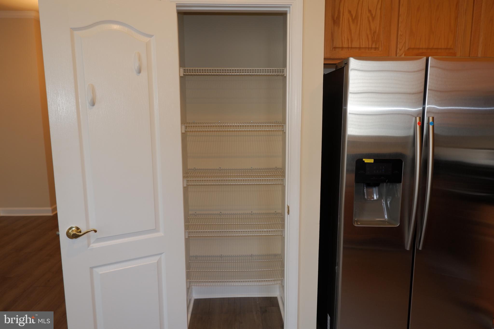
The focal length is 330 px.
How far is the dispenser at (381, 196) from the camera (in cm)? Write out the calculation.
Endpoints: (378, 158), (378, 226)
Actual size: about 38.8 cm
Apparent size = 226 - 158 = 68 px
Distance from the camera = focal length * actual size / apparent size = 330 * 38.8 / 68 = 188.3 cm
